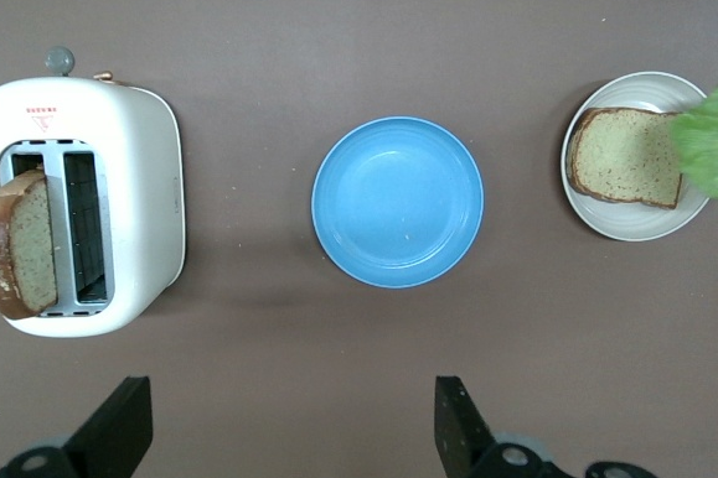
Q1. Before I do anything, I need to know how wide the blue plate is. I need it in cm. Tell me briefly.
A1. About 19.9 centimetres across.

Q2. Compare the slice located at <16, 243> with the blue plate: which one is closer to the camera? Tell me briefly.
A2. the slice

